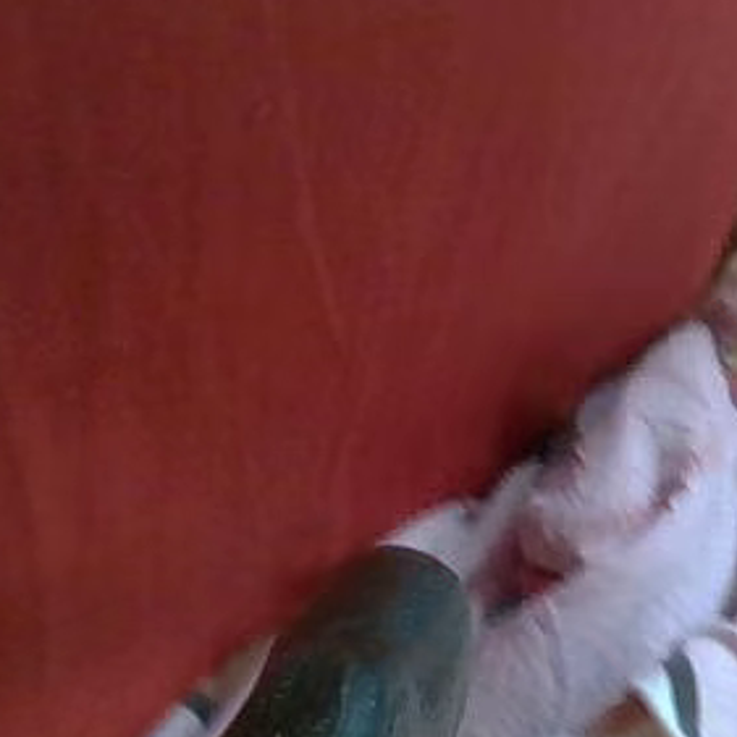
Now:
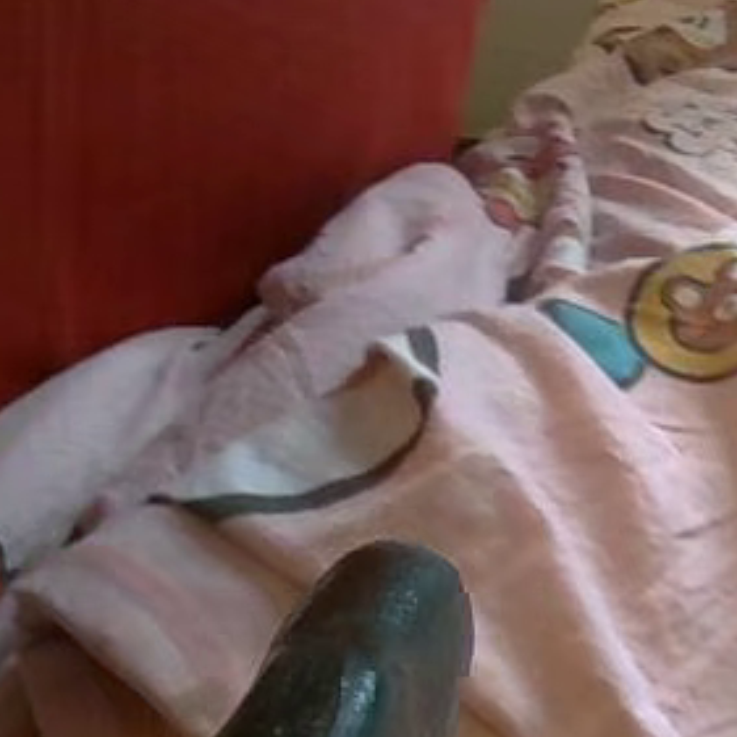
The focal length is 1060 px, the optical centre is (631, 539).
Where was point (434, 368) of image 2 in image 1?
[695, 735]
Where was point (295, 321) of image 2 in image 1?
[554, 597]
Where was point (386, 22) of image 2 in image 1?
[667, 237]
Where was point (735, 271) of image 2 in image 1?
out of view
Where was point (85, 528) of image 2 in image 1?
out of view
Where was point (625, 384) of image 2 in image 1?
out of view
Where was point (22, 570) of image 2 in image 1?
out of view
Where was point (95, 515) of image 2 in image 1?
out of view
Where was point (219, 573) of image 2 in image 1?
out of view
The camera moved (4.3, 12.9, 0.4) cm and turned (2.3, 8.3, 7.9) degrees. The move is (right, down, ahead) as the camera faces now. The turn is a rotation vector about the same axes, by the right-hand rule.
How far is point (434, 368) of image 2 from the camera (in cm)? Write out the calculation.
Match in image 1: (695, 735)
Lens distortion: small
With the camera's turn undone = (695, 735) rotated by (-2.3, -8.3, -7.9) degrees = (571, 779)
Parallax in y = 779 - 368 = 411 px
Pixels from centre = 779 - 539 = 240 px
Depth = (focal length * move down - pixels from centre * move ahead) / parallax = (1060 * 12.9 - 240 * 0.4) / 411 = (13674 - 96) / 411 = 13578 / 411 = 33.0 cm
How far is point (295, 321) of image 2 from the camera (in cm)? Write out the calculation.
Match in image 1: (554, 597)
Lens distortion: small
With the camera's turn undone = (554, 597) rotated by (-2.3, -8.3, -7.9) degrees = (409, 662)
Parallax in y = 662 - 321 = 341 px
Pixels from centre = 662 - 539 = 123 px
Depth = (focal length * move down - pixels from centre * move ahead) / parallax = (1060 * 12.9 - 123 * 0.4) / 341 = (13674 - 49.2) / 341 = 13624.8 / 341 = 40.0 cm
